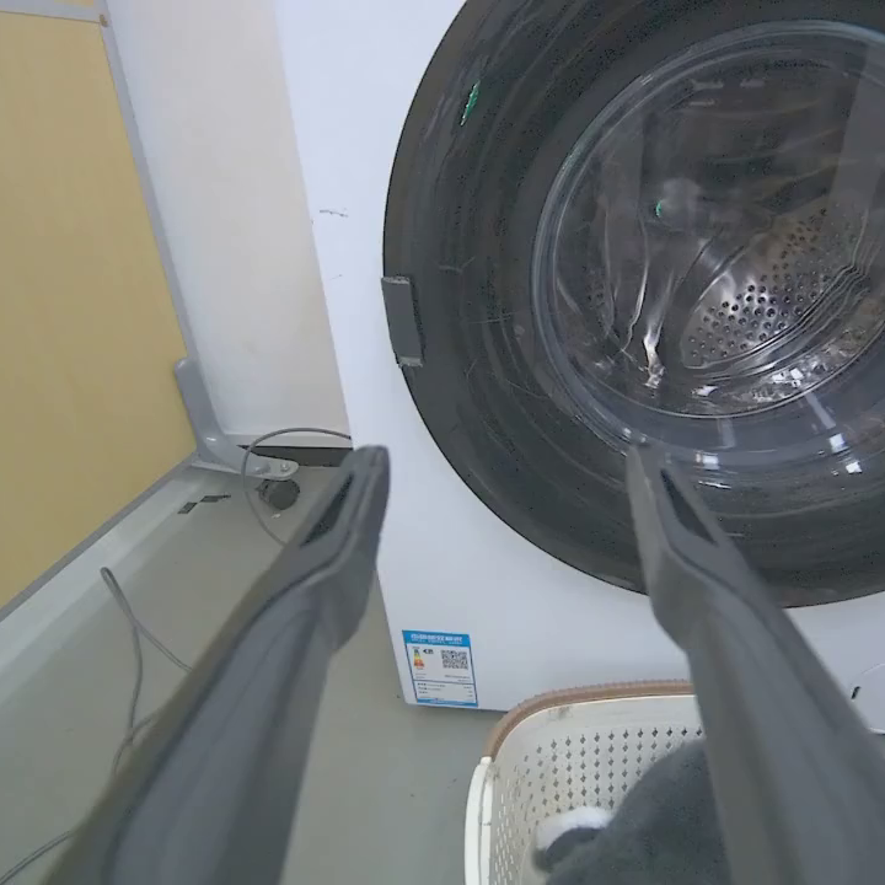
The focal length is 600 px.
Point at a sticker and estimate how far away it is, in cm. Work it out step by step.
Location: (435, 649)
Endpoints: (408, 671), (472, 666)
Span in pixels = sqrt((472 - 408)^2 + (671 - 666)^2) = 64 px
Actual span: about 6.9 cm
Distance from the camera = focal length * actual span / span in pixels = 600 * 6.9 / 64 = 64.7 cm
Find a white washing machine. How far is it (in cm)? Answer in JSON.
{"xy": [802, 237], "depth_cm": 41.4}
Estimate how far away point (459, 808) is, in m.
0.580
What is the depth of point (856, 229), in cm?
40.3
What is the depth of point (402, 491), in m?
0.511
